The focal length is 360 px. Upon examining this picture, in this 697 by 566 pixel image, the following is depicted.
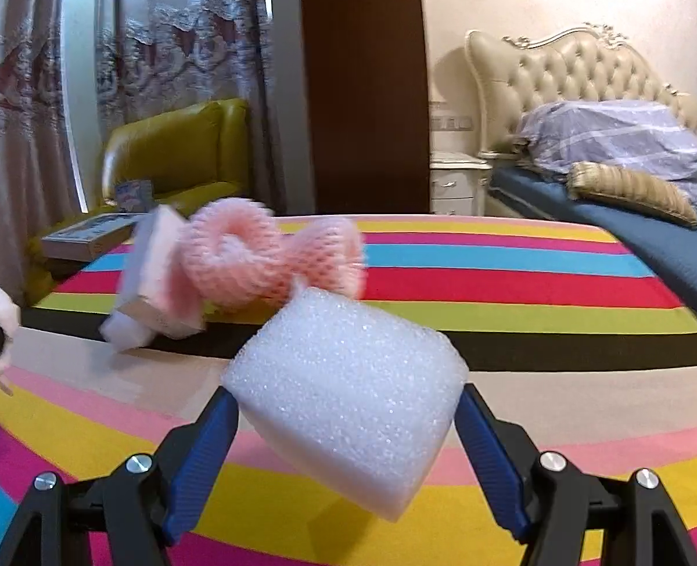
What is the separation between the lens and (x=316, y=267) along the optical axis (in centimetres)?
25.1

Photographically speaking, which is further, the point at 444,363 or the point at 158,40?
the point at 158,40

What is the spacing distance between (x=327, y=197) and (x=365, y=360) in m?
0.708

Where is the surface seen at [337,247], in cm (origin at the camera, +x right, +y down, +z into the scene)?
(-0.8, -2.5, 25.2)

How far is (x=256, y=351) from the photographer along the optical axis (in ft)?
0.363

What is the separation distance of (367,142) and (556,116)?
3.709 feet

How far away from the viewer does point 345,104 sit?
688 mm

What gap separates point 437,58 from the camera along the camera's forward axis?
1.576 metres

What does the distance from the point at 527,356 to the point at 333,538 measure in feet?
0.540

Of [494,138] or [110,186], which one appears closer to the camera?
[110,186]

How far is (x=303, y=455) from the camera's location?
0.317ft

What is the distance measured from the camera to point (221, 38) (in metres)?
1.432

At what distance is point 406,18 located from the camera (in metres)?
0.599

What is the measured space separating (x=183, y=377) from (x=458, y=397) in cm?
19.2

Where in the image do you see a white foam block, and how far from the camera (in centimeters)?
(348, 384), 10.1 centimeters

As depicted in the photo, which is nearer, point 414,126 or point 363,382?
point 363,382

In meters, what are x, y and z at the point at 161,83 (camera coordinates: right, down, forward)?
(-1.016, -1.107, 1.540)

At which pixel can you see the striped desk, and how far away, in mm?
[523,279], 304 mm

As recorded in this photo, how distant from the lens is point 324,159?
2.435 ft
